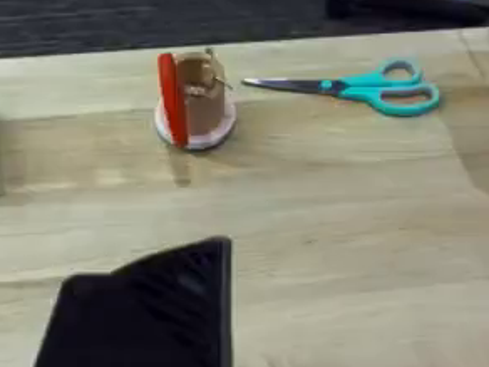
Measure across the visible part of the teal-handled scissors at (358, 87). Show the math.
Actual size ≈ 18.2 cm
Edges: (265, 87), (436, 87)
Apparent size = 436 − 265 = 171 px
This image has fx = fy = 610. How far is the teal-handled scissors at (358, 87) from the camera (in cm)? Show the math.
Distance from the camera = focal length × actual size / apparent size = 610 × 18.2 / 171 = 64.9 cm
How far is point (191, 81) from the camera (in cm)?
57.5
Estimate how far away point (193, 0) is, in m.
2.02
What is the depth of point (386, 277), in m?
0.54
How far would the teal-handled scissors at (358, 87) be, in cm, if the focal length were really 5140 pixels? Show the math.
Distance from the camera = focal length × actual size / apparent size = 5140 × 18.2 / 171 = 547.1 cm
